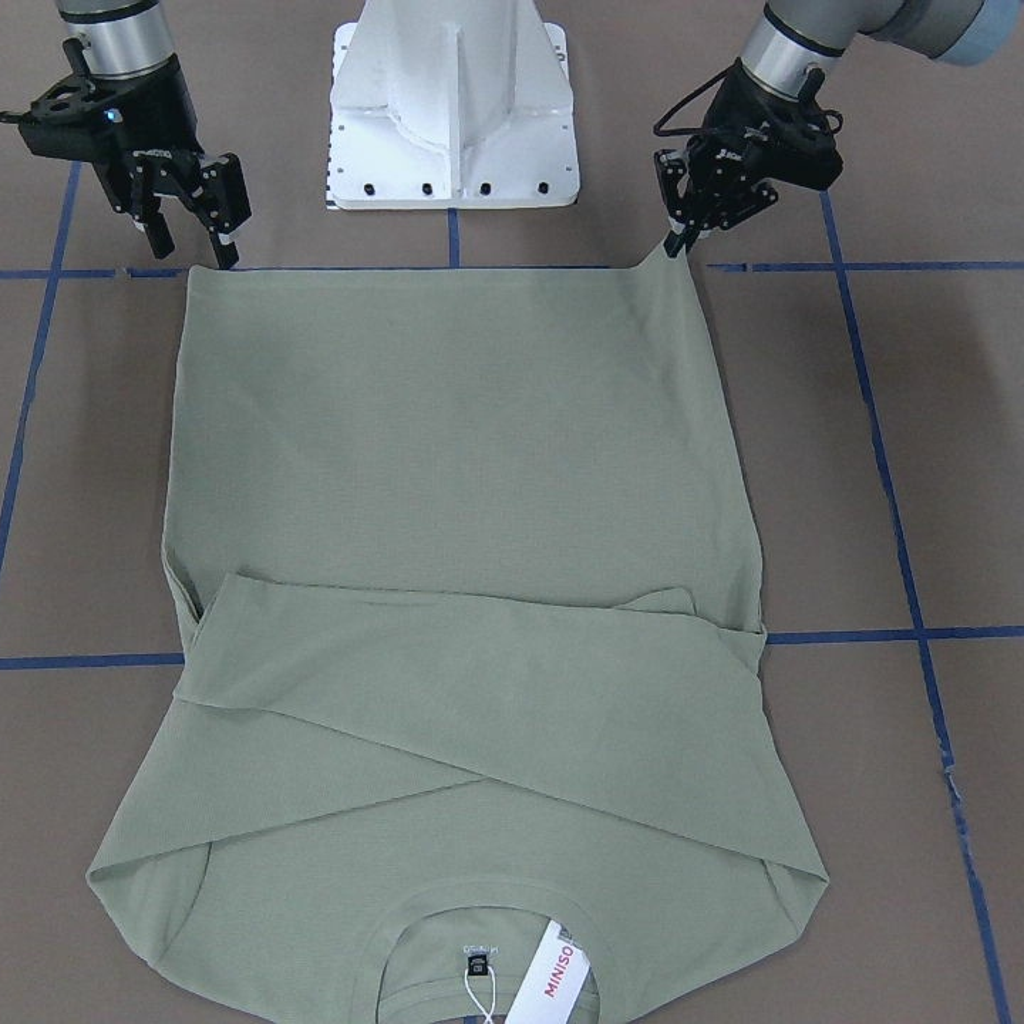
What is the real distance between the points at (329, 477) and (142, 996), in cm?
43.5
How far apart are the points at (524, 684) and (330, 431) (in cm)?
30.1
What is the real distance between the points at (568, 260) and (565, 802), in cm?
54.2
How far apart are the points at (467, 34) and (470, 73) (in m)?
0.04
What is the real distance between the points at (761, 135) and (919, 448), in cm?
34.2
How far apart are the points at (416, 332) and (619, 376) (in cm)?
20.3
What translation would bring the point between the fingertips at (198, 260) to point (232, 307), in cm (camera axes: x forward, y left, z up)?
5.1, -1.6, -3.2
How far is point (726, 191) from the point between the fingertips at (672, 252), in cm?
8.6
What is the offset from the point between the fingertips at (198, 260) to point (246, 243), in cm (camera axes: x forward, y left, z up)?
9.4, -1.8, 4.2
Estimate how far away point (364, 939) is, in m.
0.73
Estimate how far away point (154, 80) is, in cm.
76.7
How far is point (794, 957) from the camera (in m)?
0.74
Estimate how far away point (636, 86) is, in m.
1.12
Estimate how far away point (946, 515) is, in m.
0.91
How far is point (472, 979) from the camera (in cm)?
72.1
